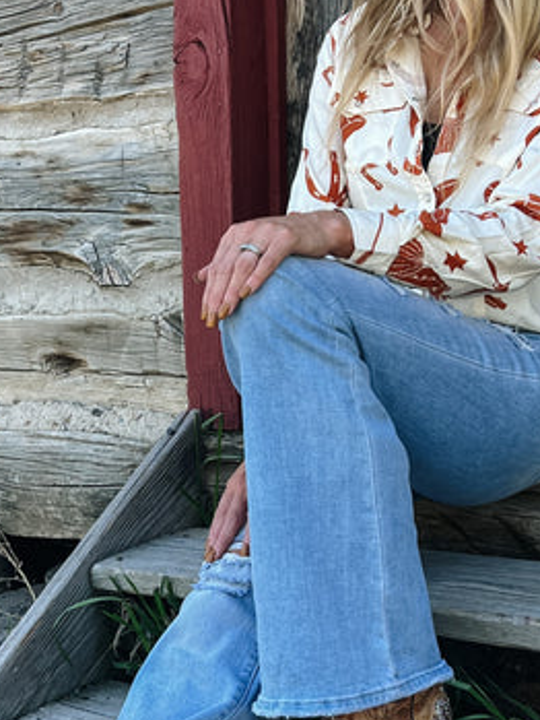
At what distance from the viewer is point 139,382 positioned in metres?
2.83

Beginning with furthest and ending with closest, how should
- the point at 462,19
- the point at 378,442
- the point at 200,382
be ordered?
the point at 200,382
the point at 462,19
the point at 378,442

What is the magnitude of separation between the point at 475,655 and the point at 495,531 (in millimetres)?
209

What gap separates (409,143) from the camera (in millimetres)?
2101

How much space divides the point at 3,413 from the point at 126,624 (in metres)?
0.90

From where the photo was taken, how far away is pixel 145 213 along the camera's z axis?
275 centimetres

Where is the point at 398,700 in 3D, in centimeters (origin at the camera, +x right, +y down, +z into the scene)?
(16, 43, 173)

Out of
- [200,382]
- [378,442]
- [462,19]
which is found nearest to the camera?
[378,442]

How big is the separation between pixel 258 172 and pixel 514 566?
90 centimetres

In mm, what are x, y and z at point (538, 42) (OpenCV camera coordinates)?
(390, -461, 2017)

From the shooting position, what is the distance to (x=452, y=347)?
72.5 inches

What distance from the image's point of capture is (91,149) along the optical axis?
2794 mm

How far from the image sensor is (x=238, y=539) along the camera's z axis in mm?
2043

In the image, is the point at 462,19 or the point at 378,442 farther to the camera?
the point at 462,19

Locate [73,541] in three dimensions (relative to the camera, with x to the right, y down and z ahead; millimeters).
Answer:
(-445, 410, 3088)

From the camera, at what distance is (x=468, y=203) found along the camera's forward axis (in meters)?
2.03

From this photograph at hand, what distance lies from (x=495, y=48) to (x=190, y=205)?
73 cm

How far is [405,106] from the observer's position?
212 cm

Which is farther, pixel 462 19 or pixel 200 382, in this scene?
pixel 200 382

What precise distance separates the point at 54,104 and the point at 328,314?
132 centimetres

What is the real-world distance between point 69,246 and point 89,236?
0.21 feet

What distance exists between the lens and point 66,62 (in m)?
2.81
